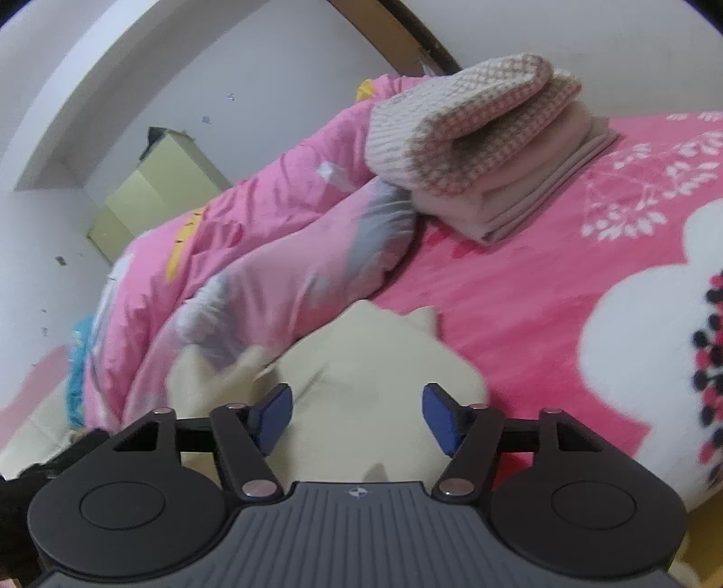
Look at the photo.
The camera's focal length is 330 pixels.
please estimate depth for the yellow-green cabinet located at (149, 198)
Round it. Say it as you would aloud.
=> one hundred eighty-nine centimetres
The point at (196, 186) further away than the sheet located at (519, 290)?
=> yes
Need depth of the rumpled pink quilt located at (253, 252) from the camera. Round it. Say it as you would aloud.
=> forty-nine centimetres
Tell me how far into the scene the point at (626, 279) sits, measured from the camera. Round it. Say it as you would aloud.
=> seventeen centimetres
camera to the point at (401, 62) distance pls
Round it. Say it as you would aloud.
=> one hundred seventy-six centimetres
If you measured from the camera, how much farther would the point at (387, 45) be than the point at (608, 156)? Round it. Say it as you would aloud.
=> one hundred forty-three centimetres
